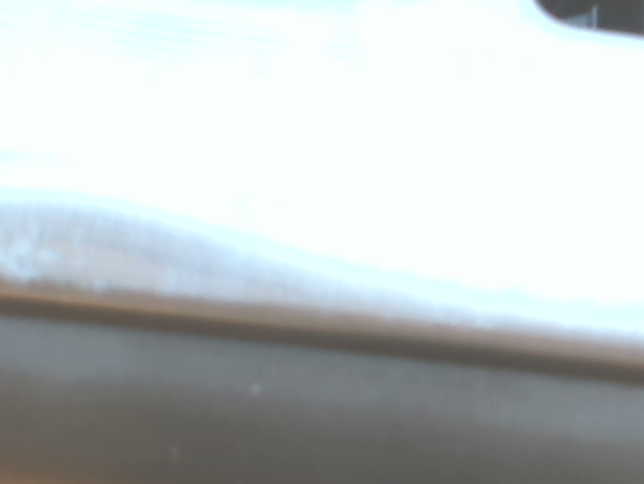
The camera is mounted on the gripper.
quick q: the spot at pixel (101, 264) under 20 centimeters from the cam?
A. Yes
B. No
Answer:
A
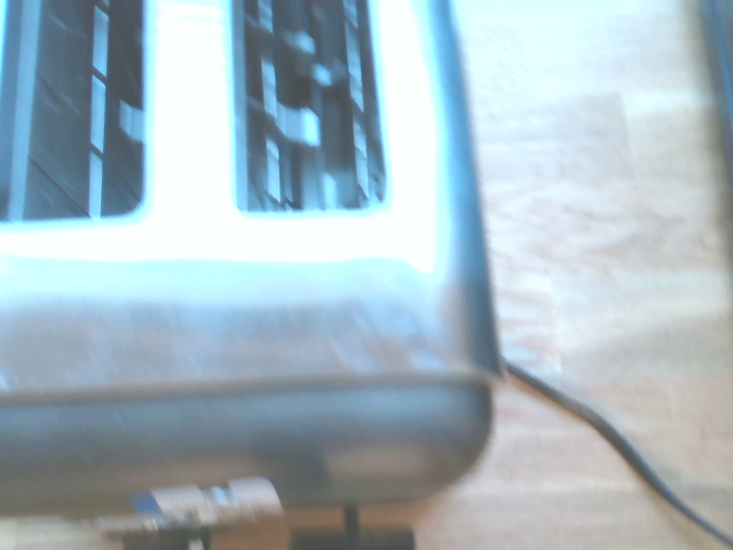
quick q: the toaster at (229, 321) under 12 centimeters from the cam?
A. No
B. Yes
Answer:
A
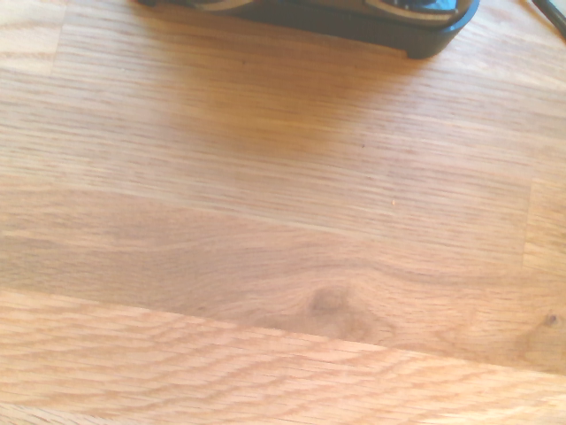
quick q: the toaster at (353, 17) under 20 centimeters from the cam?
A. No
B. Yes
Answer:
A
